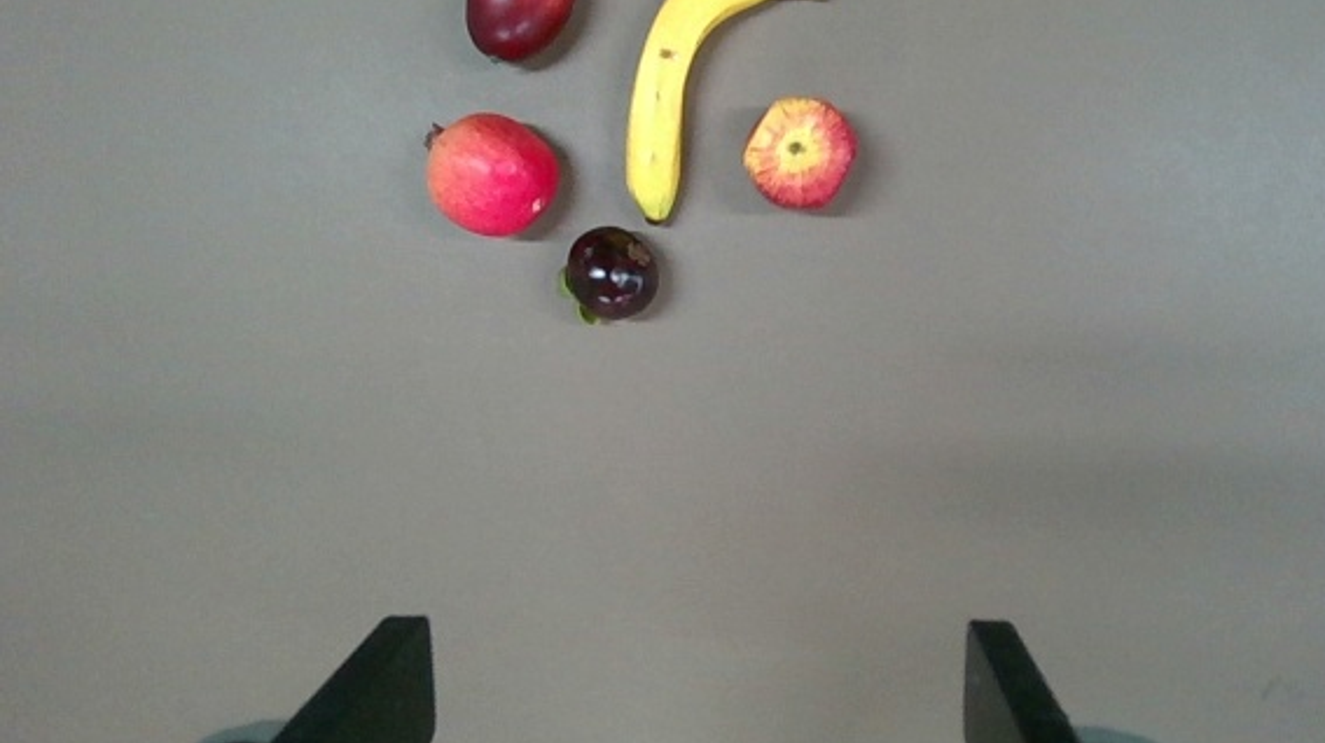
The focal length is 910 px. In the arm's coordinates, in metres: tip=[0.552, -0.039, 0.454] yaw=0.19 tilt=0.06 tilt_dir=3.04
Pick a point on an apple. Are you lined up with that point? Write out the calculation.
Apple: pixel (802, 146)
Spot straight below the gripper: (783, 369)
Gap right in the image ≈ 0.017 m
Gap up in the image ≈ 0.141 m
Image right, in the arm's axes = (cos(yaw), sin(yaw)) = (cos(0.19), sin(0.19)) = (0.982, 0.189)
Image up, in the arm's axes = (-sin(yaw), cos(yaw)) = (-0.189, 0.982)
Move = gap right × image right + gap up × image up = 0.017 × (0.982, 0.189) + 0.141 × (-0.189, 0.982) = (-0.010, 0.142) m
Goal = tip + move = (0.552, -0.039) + (-0.010, 0.142) = (0.542, 0.103) m
Length of the move = √((-0.010)² + 0.142²) = 0.142 m
Lined up (within 0.02 m)? 0.142 ≥ 0.02, so no
